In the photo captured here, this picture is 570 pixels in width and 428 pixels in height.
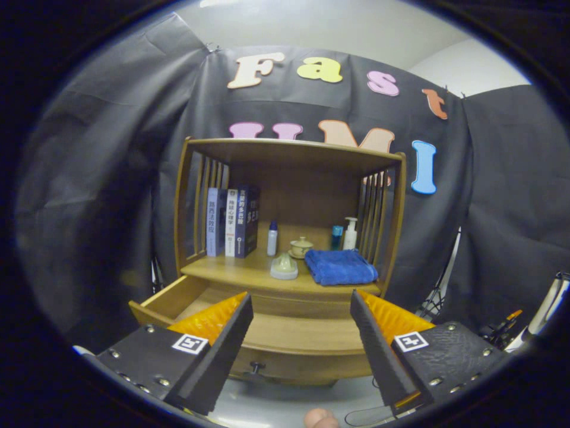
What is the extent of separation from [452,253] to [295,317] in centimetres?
98.7

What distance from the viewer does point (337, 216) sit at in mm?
741

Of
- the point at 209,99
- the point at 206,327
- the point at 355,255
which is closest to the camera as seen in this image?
the point at 206,327

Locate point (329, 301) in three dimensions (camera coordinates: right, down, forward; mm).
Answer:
(135, 318, 546)

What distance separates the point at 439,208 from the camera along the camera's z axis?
711mm

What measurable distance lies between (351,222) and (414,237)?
36.6 cm

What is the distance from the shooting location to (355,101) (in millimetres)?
693

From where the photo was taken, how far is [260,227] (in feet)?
2.52

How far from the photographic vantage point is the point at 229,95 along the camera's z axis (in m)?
0.73

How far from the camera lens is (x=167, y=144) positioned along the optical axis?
2.334 ft

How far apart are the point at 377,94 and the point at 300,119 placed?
17.15 inches

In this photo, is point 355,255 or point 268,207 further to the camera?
point 268,207

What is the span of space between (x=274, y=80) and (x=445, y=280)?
1.57m

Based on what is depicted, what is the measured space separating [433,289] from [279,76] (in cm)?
154.0

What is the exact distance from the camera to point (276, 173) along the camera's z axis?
29.60 inches

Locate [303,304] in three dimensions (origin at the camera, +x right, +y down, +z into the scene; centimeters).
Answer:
(5.2, 31.7, 53.4)

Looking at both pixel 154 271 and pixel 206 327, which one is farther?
pixel 154 271

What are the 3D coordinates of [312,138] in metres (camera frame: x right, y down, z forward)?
(0.100, -0.343, 0.716)

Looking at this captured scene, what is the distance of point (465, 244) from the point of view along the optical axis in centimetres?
66.3

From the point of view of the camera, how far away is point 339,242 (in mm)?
673

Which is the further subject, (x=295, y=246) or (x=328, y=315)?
(x=295, y=246)

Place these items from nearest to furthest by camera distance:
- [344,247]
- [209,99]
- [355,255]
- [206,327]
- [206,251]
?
[206,327] → [355,255] → [206,251] → [344,247] → [209,99]

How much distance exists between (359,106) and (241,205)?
0.70 meters
